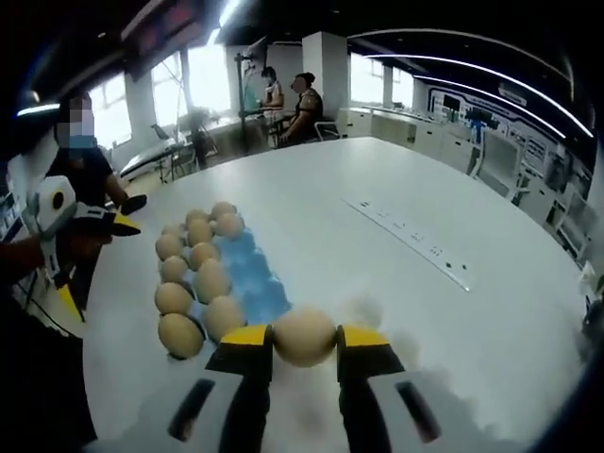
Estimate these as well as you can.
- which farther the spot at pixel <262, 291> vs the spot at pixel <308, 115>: spot at pixel <308, 115>
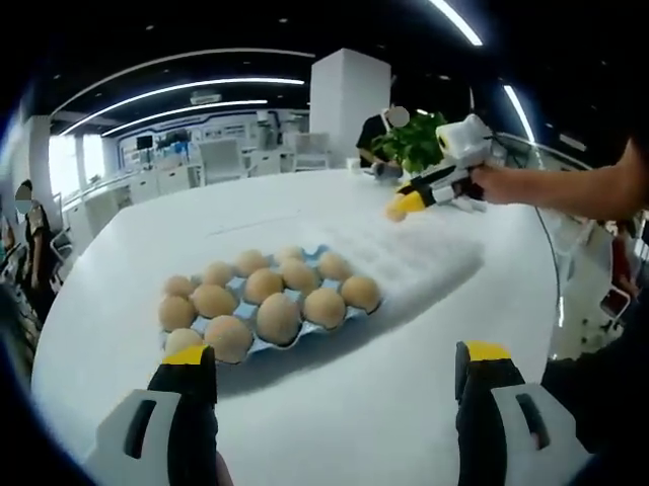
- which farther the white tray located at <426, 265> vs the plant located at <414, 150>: plant
